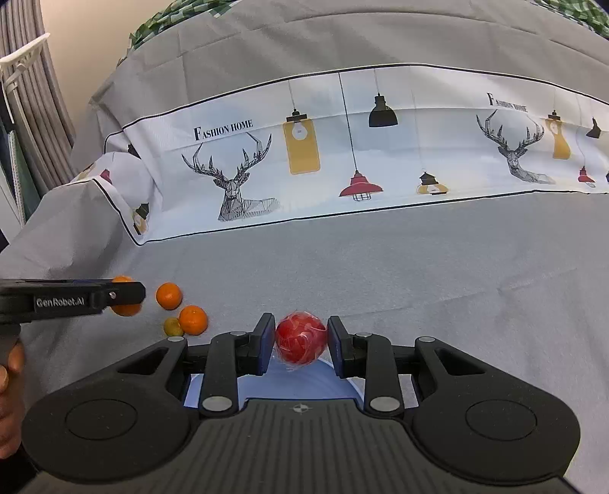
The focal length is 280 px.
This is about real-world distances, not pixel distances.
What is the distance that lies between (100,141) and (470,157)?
89.9cm

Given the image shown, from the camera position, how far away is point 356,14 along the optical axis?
15.76 inches

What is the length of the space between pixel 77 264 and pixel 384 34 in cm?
68.8

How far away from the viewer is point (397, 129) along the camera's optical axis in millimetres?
501

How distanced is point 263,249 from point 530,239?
434mm

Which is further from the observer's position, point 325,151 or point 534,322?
point 325,151

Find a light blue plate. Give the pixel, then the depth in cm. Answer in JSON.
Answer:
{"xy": [304, 383], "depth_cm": 23.8}

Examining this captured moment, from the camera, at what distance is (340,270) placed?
0.382 m

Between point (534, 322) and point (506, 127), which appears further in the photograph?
point (506, 127)

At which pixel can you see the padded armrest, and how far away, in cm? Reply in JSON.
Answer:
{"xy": [69, 227], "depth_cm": 35.1}

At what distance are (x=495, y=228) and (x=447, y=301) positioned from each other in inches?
7.09

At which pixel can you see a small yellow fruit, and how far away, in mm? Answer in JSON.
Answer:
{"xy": [173, 326], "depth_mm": 330}

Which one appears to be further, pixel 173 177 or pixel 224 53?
pixel 173 177

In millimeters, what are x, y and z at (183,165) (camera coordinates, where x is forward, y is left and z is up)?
(559, 258, 193)

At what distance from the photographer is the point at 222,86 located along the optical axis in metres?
0.500

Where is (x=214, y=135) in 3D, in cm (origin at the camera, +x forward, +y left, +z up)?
(54.6, 18.7, 25.4)

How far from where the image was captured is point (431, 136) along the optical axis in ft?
1.621

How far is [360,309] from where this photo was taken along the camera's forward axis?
32.8 centimetres

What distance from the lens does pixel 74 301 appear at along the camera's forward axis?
13.3 centimetres

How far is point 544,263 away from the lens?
0.990ft
